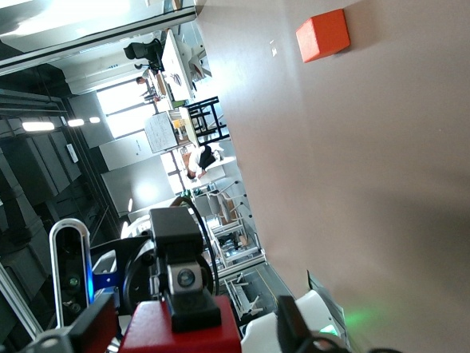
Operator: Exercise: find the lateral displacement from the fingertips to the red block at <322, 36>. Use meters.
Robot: It comes to 0.151 m to the right.
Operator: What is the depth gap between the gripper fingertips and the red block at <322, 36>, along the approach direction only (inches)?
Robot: 10.7 in along the approach axis.
